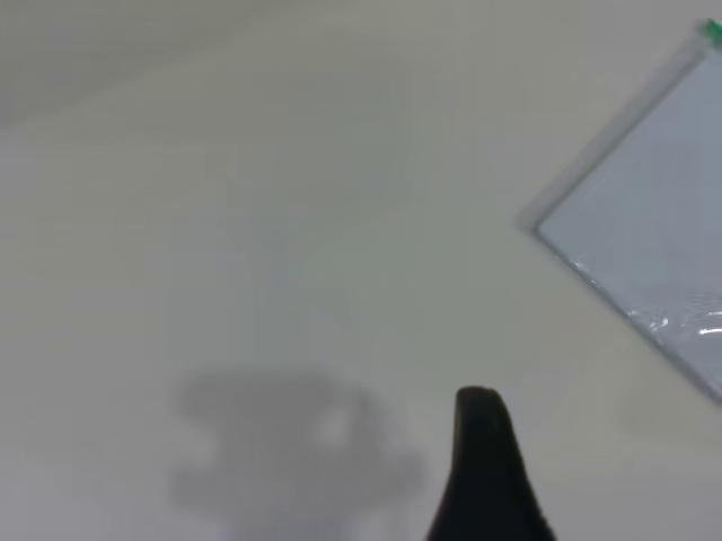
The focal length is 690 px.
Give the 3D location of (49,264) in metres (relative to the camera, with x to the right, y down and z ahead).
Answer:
(-0.221, -0.010, 0.483)

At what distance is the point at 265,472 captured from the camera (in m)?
0.463

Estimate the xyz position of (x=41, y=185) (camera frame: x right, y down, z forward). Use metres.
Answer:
(-0.232, -0.066, 0.494)

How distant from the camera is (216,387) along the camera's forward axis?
1.549ft

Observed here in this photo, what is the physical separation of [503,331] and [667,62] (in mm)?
252

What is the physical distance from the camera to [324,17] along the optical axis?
1.761ft

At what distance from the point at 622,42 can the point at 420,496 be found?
0.379 metres

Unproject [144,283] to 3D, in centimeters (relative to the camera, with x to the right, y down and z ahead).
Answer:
(-15.6, 0.3, 48.4)

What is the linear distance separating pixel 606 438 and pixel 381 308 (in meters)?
0.180

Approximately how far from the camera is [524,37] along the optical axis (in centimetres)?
54.3

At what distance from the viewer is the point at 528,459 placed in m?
0.478

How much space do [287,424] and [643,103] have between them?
0.360 metres

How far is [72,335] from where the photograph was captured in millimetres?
473

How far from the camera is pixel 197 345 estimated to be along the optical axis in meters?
0.478

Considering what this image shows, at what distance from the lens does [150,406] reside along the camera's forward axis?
466 mm

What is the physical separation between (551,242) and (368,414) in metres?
0.184

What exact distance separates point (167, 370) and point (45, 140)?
19.0cm

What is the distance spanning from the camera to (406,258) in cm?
50.2
